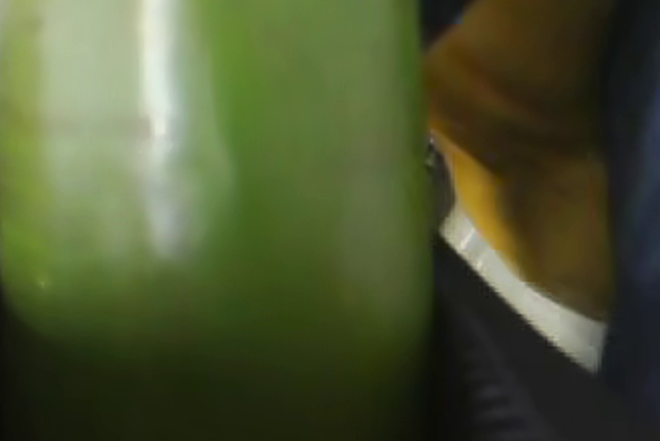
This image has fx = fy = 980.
- the cucumber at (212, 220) distance (gripper tips): 0.04 metres
